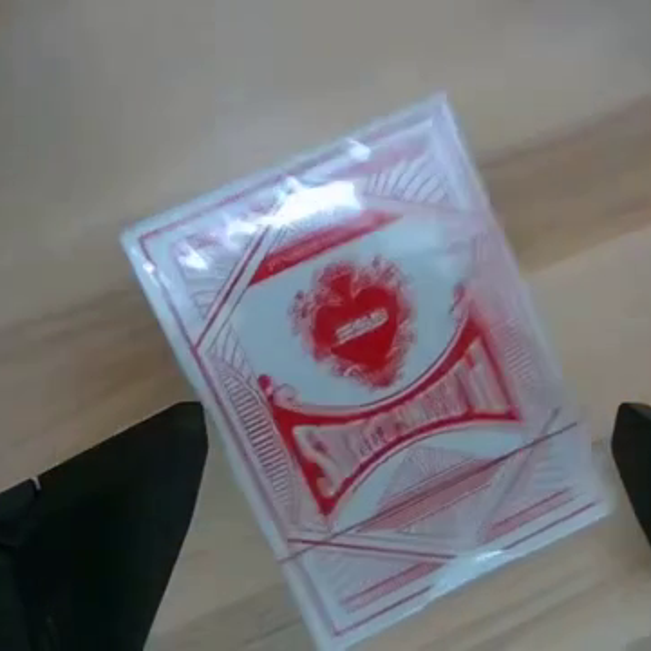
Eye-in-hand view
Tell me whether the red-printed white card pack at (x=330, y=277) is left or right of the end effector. Left.
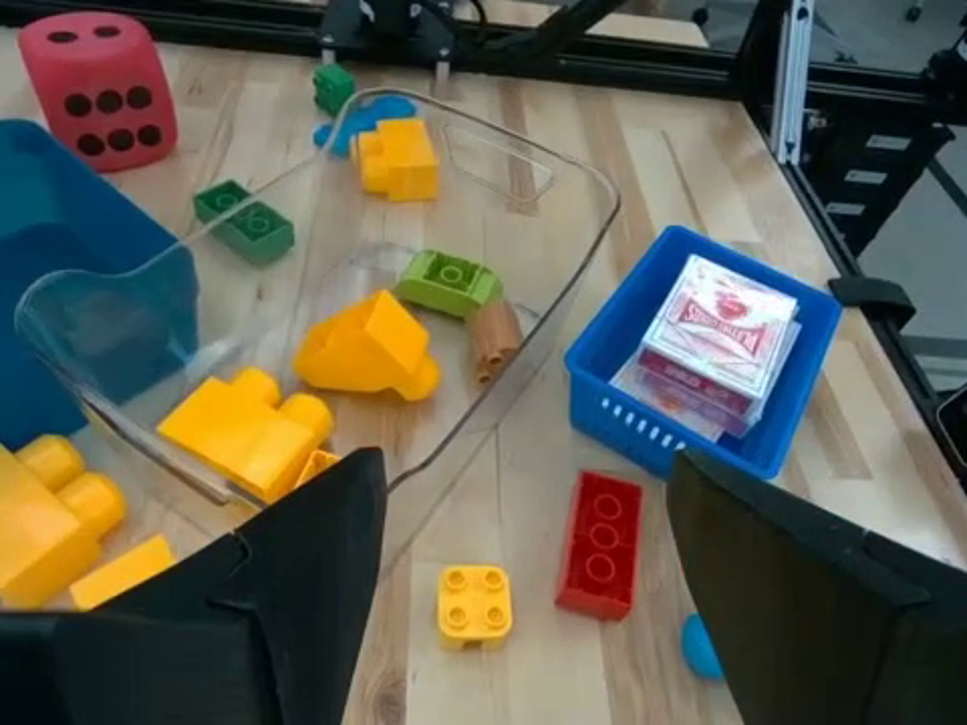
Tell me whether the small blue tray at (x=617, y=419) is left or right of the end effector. Right.
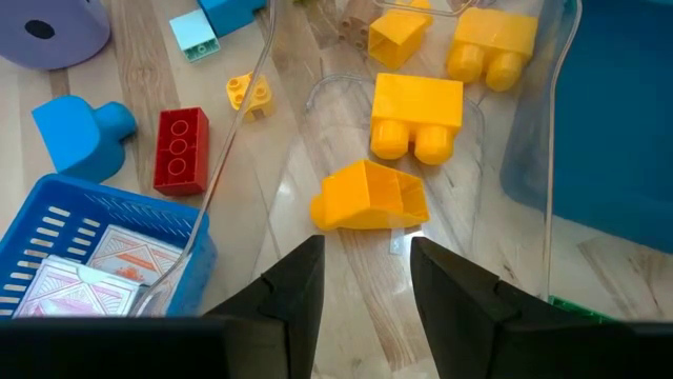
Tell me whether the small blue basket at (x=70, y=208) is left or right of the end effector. Left.
